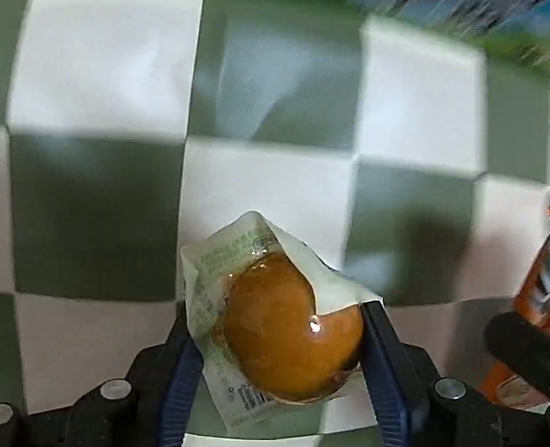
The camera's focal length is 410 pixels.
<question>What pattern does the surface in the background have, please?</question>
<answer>It has a checkered pattern of dark green-grey and whitish squares.</answer>
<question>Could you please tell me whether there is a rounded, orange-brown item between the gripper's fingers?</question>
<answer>Yes, there is a rounded, orange-brown item between the gripper's fingers.</answer>
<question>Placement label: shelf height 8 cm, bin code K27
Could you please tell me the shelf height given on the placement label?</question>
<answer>8 cm</answer>
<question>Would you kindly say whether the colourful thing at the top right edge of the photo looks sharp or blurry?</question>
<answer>It looks blurry.</answer>
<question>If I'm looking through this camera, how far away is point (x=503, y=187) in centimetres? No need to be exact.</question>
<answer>21 cm</answer>
